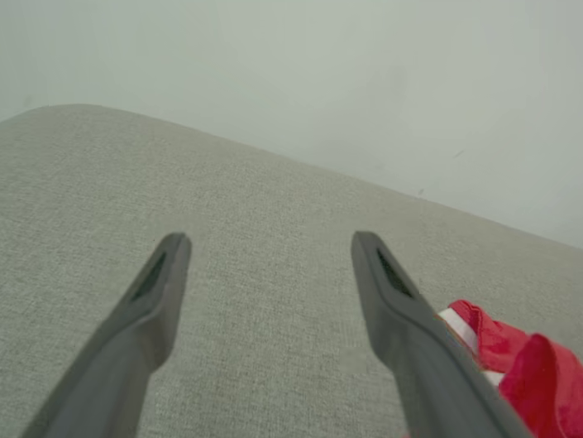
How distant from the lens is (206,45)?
0.571 metres

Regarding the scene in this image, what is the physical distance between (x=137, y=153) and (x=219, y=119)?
31.9cm

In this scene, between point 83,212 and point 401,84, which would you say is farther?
point 401,84

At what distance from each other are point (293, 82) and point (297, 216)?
0.345 m

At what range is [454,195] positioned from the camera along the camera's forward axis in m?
0.639

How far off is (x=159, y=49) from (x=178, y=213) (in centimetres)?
40.9

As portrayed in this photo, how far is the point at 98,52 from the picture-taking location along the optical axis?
57.7 centimetres

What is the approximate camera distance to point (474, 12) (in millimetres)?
510

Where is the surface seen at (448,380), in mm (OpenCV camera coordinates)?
(25, 25, 68)

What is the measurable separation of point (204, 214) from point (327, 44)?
383 mm

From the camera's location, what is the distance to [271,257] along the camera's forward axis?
26.8 centimetres

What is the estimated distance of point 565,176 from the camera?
602 mm

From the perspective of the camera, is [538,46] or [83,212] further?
[538,46]

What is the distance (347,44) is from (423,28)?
10.1 cm

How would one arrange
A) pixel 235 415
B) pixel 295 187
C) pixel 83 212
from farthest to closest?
pixel 295 187 > pixel 83 212 > pixel 235 415

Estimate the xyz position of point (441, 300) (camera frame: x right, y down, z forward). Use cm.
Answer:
(9.6, 5.2, 27.3)

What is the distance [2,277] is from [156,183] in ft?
0.414

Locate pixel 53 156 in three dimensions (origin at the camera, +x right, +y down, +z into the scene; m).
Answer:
(-0.191, -0.050, 0.302)

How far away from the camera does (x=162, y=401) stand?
18.0 cm

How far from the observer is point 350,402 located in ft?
0.668

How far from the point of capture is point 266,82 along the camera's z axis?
1.952ft

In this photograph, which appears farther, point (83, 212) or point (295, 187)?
point (295, 187)

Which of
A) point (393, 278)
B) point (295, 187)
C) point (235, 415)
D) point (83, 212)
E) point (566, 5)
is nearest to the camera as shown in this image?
point (393, 278)
